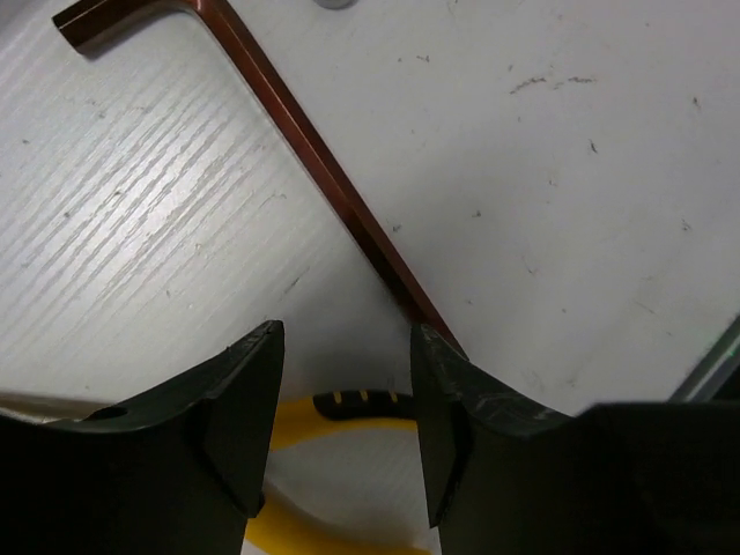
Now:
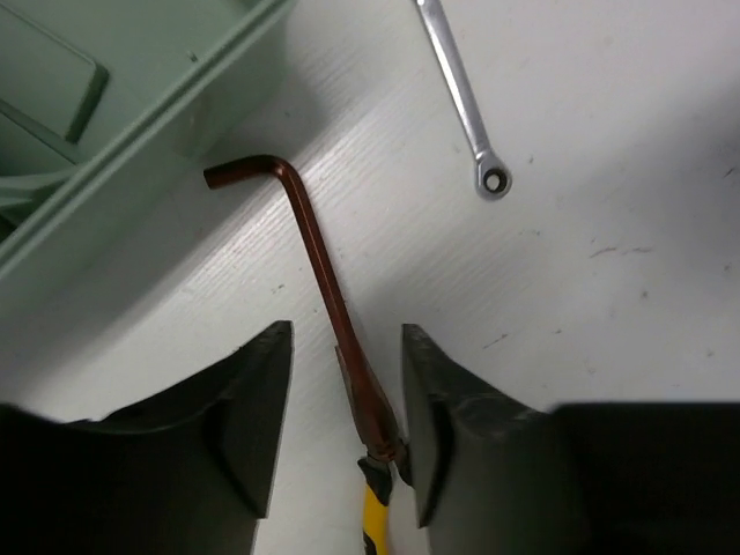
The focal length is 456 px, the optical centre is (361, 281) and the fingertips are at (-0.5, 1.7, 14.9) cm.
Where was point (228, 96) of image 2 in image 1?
out of view
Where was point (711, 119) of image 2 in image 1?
out of view
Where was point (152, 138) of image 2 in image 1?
out of view
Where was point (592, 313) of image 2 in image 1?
[527, 181]
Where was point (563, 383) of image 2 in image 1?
[496, 294]
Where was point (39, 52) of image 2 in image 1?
out of view
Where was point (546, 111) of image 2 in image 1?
out of view
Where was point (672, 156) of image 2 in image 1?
out of view
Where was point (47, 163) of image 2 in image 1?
out of view
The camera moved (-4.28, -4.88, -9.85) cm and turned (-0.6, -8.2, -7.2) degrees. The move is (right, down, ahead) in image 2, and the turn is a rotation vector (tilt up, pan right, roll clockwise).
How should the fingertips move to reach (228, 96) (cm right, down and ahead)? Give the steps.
In image 1: out of view, so can't triangulate
Depth ≈ 18.1 cm
Right of the camera = (x - centre x) * depth / focal length = (228 - 361) * 18.1 / 456 = -5.3 cm
Down from the camera = (y - centre y) * depth / focal length = (96 - 281) * 18.1 / 456 = -7.3 cm
From the fingertips = (right, down, depth) - fingertips = (-5.3, -7.3, 18.1) - (-0.5, 1.7, 14.9) = (-4.8, -9.0, 3.2) cm
Between the fingers? no
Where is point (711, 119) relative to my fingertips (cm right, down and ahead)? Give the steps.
In image 1: out of view, so can't triangulate
Depth ≈ 25.0 cm
Right of the camera ≈ 19.5 cm
Down from the camera ≈ -9.0 cm
From the fingertips = (right, down, depth) - fingertips = (19.5, -9.0, 25.0) - (-0.5, 1.7, 14.9) = (20.0, -10.7, 10.1) cm
Between the fingers? no
